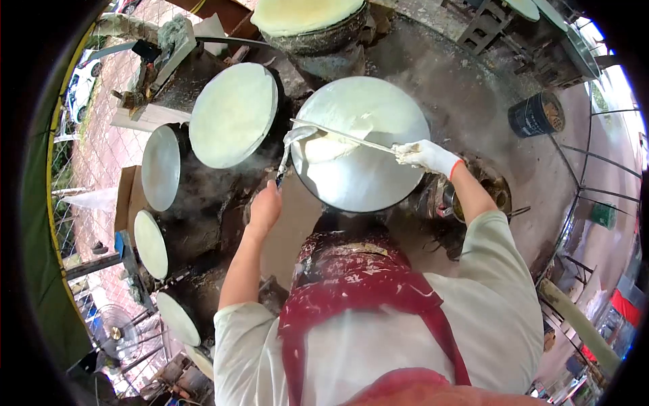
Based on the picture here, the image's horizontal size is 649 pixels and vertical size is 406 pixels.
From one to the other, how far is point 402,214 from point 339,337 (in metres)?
1.149

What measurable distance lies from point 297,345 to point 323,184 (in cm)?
43.7

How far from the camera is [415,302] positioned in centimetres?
25.0

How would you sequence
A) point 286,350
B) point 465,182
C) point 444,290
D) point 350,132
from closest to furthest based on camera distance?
point 286,350, point 444,290, point 465,182, point 350,132

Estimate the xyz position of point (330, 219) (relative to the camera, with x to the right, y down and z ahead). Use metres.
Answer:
(-0.051, 0.023, 1.299)

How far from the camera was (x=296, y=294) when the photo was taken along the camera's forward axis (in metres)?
0.326

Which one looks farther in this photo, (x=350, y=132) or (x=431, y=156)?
(x=350, y=132)

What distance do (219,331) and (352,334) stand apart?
0.787 ft

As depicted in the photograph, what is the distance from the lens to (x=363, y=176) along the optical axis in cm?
55.7

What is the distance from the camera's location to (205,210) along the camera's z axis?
1008mm

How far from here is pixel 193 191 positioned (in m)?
0.875

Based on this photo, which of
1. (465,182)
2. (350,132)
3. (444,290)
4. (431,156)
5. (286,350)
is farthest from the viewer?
(350,132)

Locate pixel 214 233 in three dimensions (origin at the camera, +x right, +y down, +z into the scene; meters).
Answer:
(-0.789, 0.110, 1.154)

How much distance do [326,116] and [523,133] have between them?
146.3 centimetres

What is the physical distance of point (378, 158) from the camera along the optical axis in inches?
21.09

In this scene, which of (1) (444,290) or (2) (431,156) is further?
(2) (431,156)

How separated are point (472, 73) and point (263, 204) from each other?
176.2 cm

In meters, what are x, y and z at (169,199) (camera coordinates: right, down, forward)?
(-0.673, -0.065, 0.626)

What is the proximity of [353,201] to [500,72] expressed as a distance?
1.845m

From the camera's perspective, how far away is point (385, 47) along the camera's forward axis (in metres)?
1.130

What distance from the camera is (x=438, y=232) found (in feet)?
2.268

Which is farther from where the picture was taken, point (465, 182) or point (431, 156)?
point (431, 156)

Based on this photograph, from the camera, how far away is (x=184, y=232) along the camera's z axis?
0.889m
